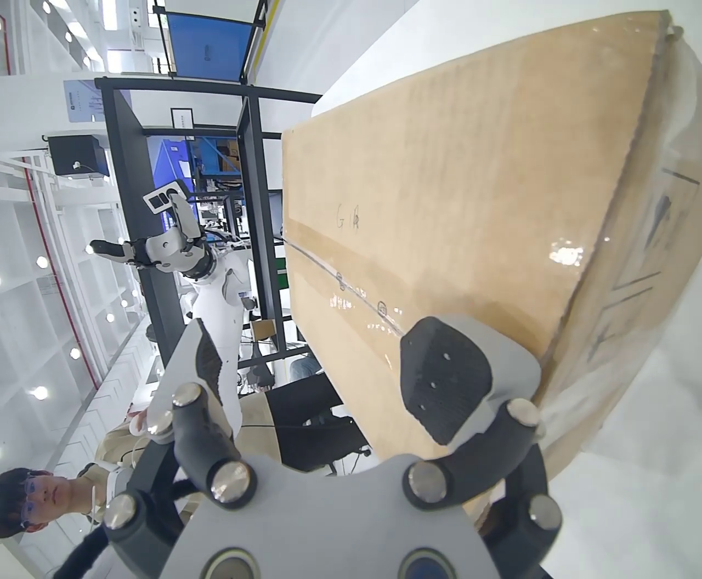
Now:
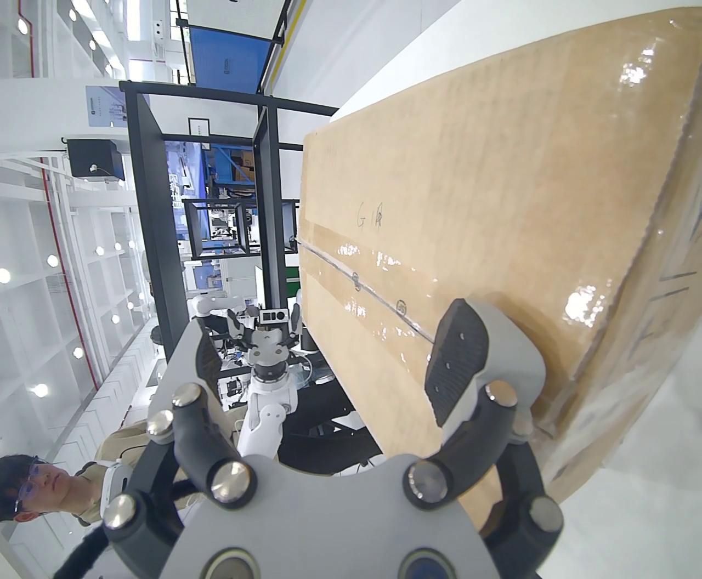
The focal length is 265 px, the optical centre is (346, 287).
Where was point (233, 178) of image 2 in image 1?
[220, 169]
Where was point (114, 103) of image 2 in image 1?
[93, 97]
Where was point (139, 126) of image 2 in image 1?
[117, 125]
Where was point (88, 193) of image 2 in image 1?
[73, 191]
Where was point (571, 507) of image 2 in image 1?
[556, 489]
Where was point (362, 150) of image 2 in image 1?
[337, 148]
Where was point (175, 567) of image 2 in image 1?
on the gripper
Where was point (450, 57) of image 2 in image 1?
[430, 42]
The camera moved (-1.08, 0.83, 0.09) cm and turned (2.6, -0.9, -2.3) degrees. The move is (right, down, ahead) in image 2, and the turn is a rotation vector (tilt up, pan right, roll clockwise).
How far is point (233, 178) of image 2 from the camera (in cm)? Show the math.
In image 1: (220, 169)
Lens distortion: small
With the camera's turn undone = (220, 169) rotated by (-2.6, 0.9, 2.3) degrees = (232, 179)
Shift in x = 232 - 233 = -1 px, too small to triangulate
Estimated depth ≈ 272.1 cm
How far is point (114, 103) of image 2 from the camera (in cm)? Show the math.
In image 1: (93, 97)
Lens distortion: too large to triangulate
Estimated depth ≈ 242.7 cm
